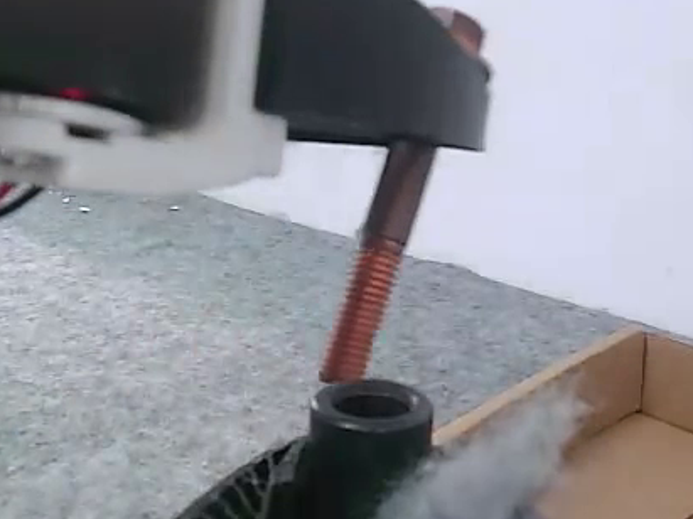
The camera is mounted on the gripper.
Measure pixel (x=115, y=85) to the upright black sleeve at (x=358, y=482), straight line.
2.4 in
As seen in the photo, which lies farther from the camera: the upright black sleeve at (x=358, y=482) or pixel (x=19, y=36)?
The upright black sleeve at (x=358, y=482)
Report the point-to-point distance between pixel (x=19, y=36) and pixel (x=166, y=366).
11.6 in
Estimate the true distance between pixel (x=670, y=201) and pixel (x=49, y=267).
14.4 in
Let me know whether pixel (x=115, y=85) is farther from the camera than 2 in. (yes/no)
Yes
how far is it pixel (x=520, y=250) to pixel (x=81, y=442)
11.3 in
